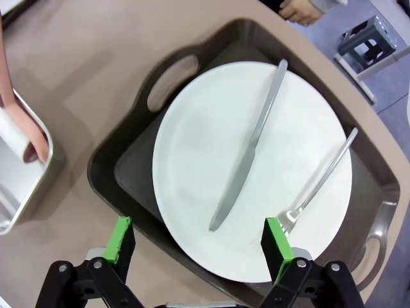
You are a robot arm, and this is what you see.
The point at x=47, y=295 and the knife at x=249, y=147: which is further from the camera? the knife at x=249, y=147
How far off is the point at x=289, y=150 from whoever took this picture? approx. 26.6 cm
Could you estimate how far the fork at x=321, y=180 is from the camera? approx. 26.5 cm
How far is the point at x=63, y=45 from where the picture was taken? approx. 24.6 cm
